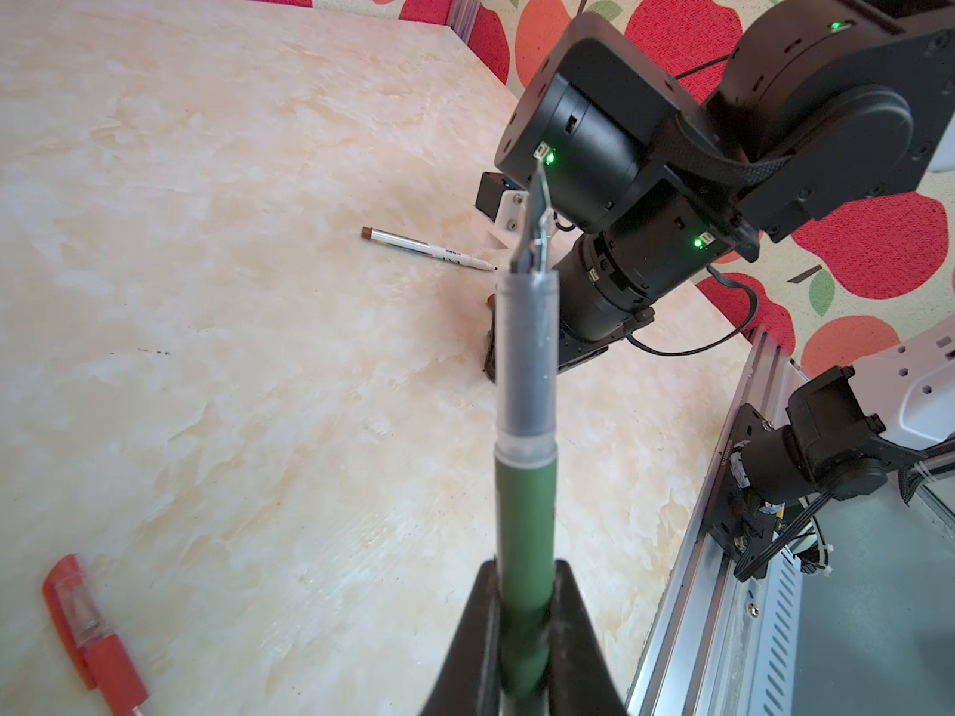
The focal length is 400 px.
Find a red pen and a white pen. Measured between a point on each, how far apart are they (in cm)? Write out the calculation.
Red pen: at (91, 633), depth ≈ 16.9 cm
White pen: at (430, 251), depth ≈ 38.0 cm
Offset in the image plane ≈ 22.0 cm
Depth offset = 38.0 - 16.9 = 21.1 cm
Distance = sqrt(offset in the image plane^2 + depth offset^2) = sqrt(22.0^2 + 21.1^2) = 30.5 cm
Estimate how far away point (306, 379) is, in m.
0.271
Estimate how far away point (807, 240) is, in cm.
57.8
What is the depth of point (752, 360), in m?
0.590
